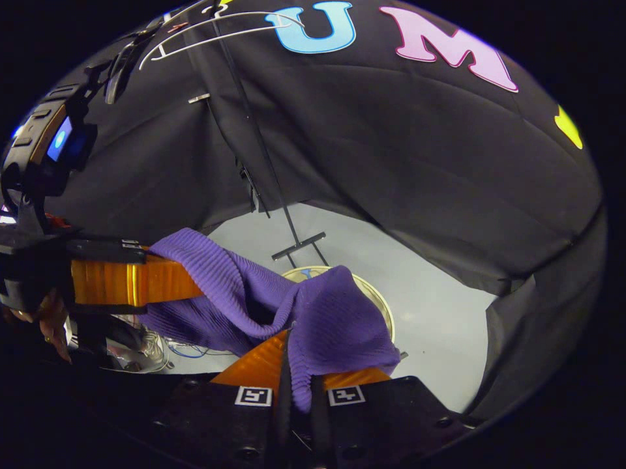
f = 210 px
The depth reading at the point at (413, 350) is 0.611 m.
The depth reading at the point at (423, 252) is 0.816 m.
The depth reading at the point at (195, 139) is 0.816 m.
